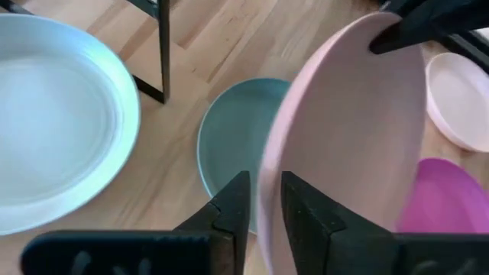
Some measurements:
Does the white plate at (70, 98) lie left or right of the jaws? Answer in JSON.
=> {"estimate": "left"}
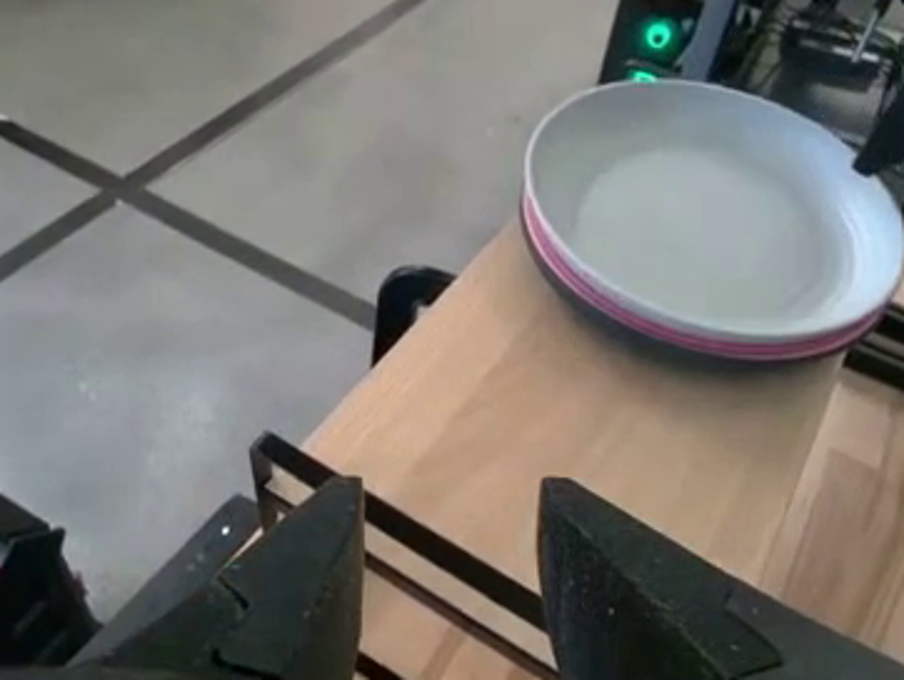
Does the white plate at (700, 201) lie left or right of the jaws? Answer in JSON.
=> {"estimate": "right"}
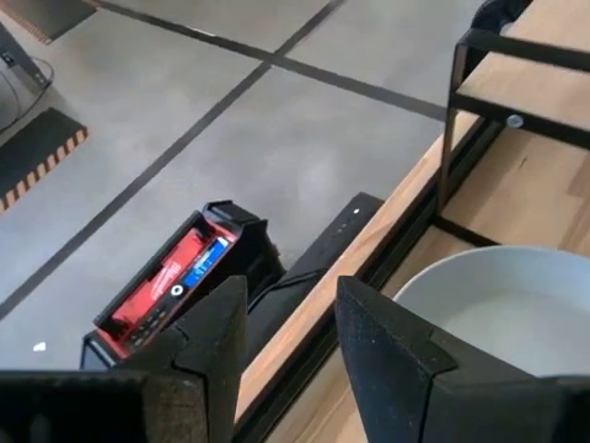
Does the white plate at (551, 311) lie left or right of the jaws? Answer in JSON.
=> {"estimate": "right"}
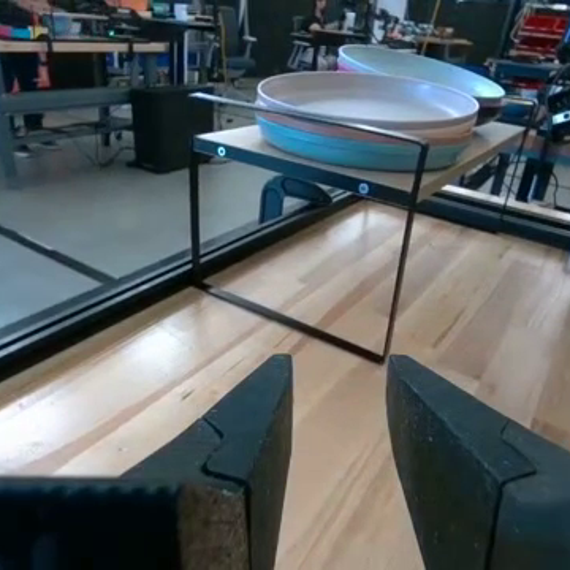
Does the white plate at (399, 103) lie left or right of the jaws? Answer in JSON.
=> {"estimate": "right"}
